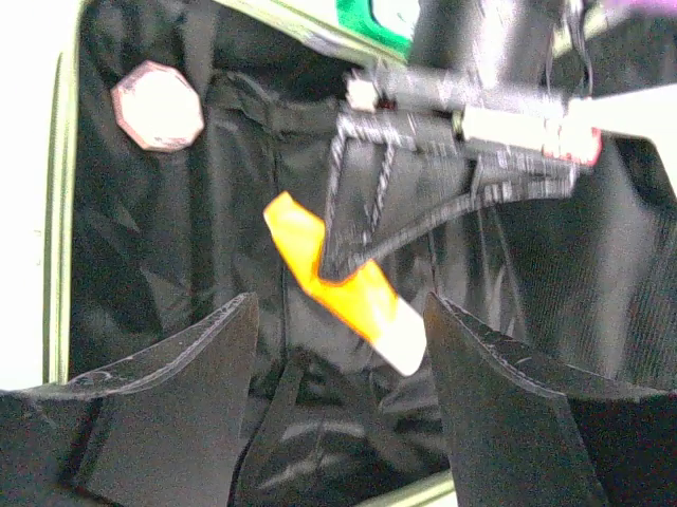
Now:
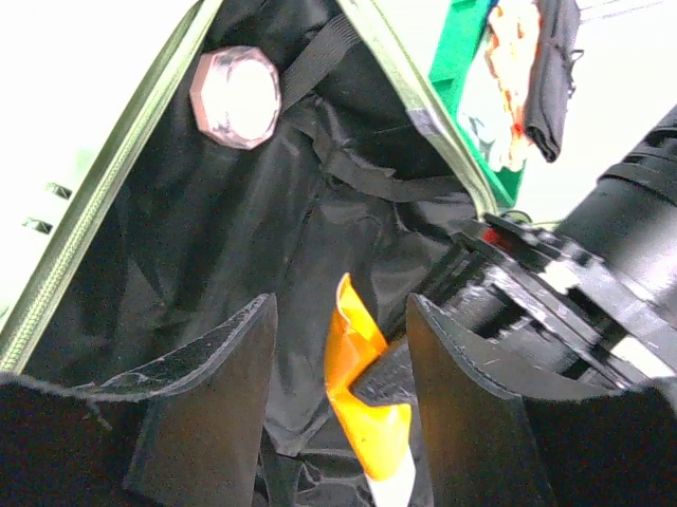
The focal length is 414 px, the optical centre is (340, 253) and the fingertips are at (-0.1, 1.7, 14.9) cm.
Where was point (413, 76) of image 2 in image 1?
[281, 9]
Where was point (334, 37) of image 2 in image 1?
[198, 15]
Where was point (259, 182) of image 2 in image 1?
[214, 165]
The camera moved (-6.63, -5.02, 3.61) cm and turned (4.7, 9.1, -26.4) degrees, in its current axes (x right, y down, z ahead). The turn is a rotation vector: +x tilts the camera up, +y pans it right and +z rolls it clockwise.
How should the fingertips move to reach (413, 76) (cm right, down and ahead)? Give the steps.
Match in image 1: (281, 9)
Lens distortion: small
Corrected for the turn = (281, 9) rotated by (-4.7, -9.1, 26.4) degrees = (324, 34)
Shift in x = 324 - 413 = -89 px
Pixels from centre = 324 - 340 = -16 px
Depth = (focal length * move right - pixels from centre * move ahead) / shift = (414 * (-6.63) - (-16) * 3.61) / (-89) = (-2744.82 - (-57.76)) / (-89) = -2687.06 / (-89) = 30.2 cm
Right of the camera = (x - centre x) * depth / focal length = (413 - 340) * 30.2 / 414 = 5.3 cm
Down from the camera = (y - centre y) * depth / focal length = (76 - 253) * 30.2 / 414 = -12.9 cm
From the fingertips = (right, down, depth) - fingertips = (5.3, -12.9, 30.2) - (-0.1, 1.7, 14.9) = (5.4, -14.6, 15.3) cm
Would the fingertips close on that exact spot? no
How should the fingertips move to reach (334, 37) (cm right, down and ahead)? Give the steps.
Match in image 1: (198, 15)
Lens distortion: small
Corrected for the turn = (198, 15) rotated by (-4.7, -9.1, 26.4) degrees = (248, -4)
Shift in x = 248 - 334 = -86 px
Pixels from centre = 248 - 340 = -92 px
Depth = (focal length * move right - pixels from centre * move ahead) / shift = (414 * (-6.63) - (-92) * 3.61) / (-86) = (-2744.82 - (-332.12)) / (-86) = -2412.7 / (-86) = 28.1 cm
Right of the camera ≈ -0.4 cm
Down from the camera ≈ -14.9 cm
From the fingertips = (right, down, depth) - fingertips = (-0.4, -14.9, 28.1) - (-0.1, 1.7, 14.9) = (-0.3, -16.6, 13.2) cm
Would the fingertips close on that exact spot? no
